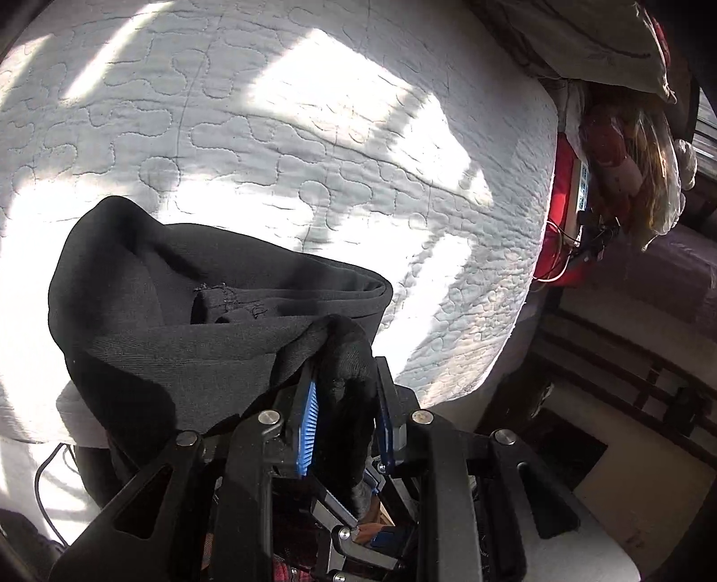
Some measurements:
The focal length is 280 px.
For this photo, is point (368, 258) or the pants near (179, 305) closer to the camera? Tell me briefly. The pants near (179, 305) is nearer.
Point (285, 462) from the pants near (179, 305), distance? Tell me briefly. Approximately 4.0 inches.
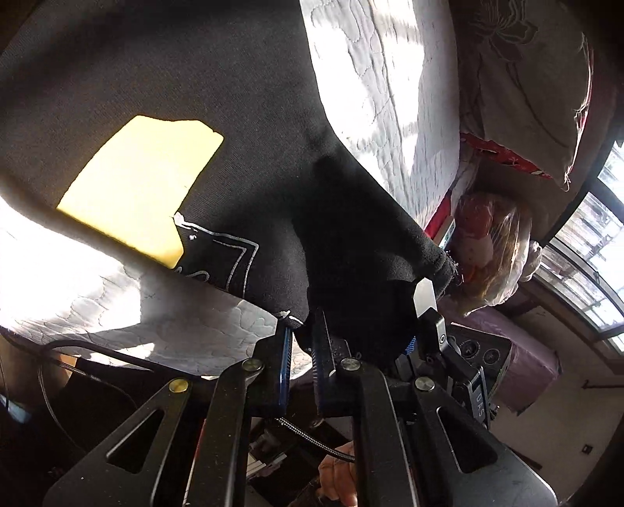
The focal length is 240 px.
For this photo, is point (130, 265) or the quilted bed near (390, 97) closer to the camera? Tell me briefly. Point (130, 265) is nearer.
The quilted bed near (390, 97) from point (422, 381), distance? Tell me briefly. Approximately 8.3 inches.
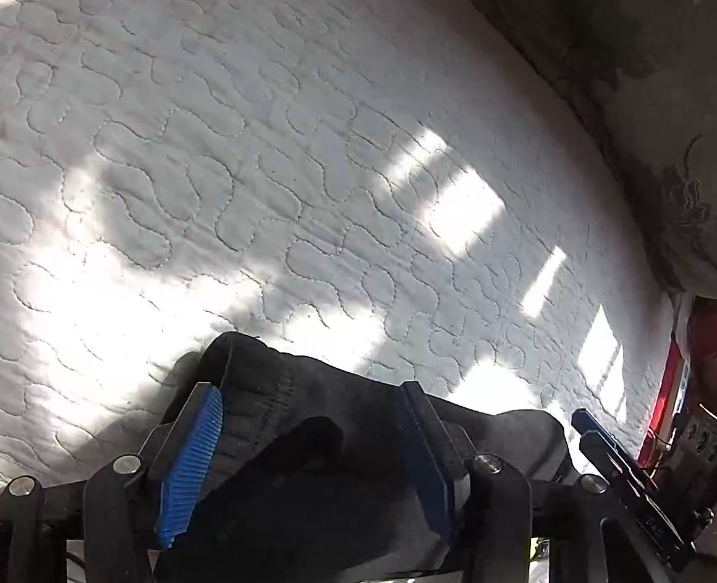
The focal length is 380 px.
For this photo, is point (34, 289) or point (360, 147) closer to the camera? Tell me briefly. Point (34, 289) is nearer.
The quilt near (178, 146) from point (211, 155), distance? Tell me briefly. Approximately 0.6 inches.
